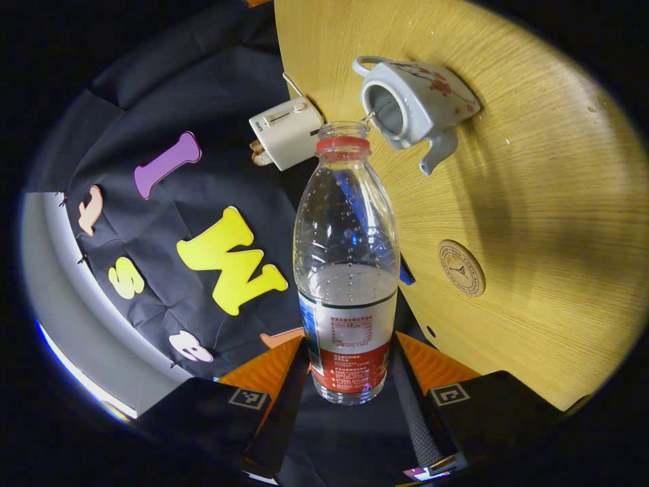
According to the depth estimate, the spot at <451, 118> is 0.105 m from the camera.
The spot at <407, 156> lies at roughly 0.265 m from the camera.
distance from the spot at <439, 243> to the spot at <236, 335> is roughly 0.782 m
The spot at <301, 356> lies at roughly 0.117 m from the camera.
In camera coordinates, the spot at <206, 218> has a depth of 0.660 m.
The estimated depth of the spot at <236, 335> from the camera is 0.723 m.
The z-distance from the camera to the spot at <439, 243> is 0.321 m.
